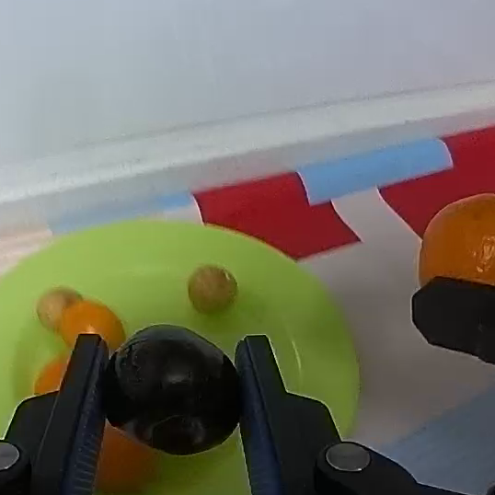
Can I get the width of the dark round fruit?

2.8 cm.

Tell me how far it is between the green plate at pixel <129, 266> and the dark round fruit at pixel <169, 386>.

25.7 cm.

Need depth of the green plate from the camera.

35.4 cm.

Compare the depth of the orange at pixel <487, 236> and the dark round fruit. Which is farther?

The orange.

